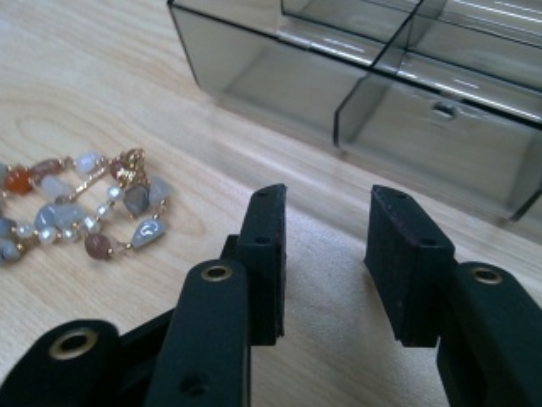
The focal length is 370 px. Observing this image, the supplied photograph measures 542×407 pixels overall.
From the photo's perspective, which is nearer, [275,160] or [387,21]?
[275,160]

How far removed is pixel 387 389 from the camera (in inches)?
3.64

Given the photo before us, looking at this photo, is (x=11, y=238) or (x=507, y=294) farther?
(x=11, y=238)

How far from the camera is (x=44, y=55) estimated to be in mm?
188

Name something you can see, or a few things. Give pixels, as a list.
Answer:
- bracelet [58, 207]

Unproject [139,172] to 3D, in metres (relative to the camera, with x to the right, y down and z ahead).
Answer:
(-0.048, -0.012, 0.140)

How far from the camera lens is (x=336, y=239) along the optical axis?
11.7 cm

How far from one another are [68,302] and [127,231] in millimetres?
27

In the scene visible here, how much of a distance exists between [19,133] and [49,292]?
7.9 cm

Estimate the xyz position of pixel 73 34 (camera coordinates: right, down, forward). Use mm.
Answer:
(-101, -87, 195)

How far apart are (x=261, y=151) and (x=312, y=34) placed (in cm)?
7.3

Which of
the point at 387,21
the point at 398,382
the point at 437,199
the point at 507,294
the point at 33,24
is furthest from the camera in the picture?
the point at 33,24

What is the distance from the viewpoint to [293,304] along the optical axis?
0.107 meters

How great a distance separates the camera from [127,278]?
0.385ft

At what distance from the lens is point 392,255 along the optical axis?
3.10 inches

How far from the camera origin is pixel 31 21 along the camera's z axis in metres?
0.206

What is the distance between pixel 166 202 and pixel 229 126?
40mm

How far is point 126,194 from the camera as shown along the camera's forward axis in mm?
131
